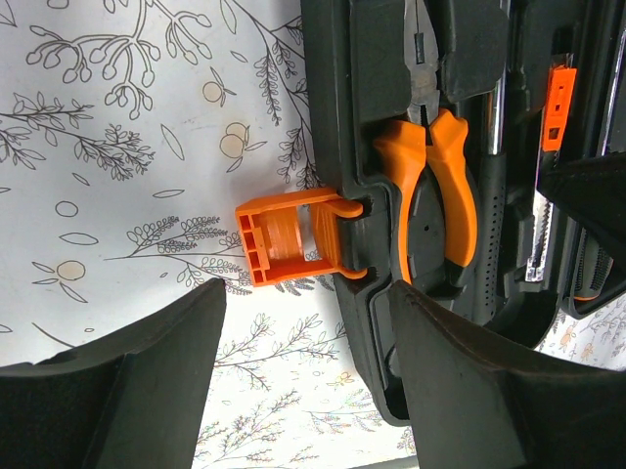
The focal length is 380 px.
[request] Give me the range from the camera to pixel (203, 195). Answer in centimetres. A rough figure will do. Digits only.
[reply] 15
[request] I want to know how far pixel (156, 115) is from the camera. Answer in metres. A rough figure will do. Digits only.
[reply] 0.13
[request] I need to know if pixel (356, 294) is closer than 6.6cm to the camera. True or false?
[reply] False
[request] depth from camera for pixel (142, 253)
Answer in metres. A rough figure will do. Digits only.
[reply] 0.14
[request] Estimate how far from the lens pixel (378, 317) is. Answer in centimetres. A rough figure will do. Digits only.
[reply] 18
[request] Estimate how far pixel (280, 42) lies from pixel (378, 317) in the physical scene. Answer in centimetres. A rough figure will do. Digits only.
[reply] 12
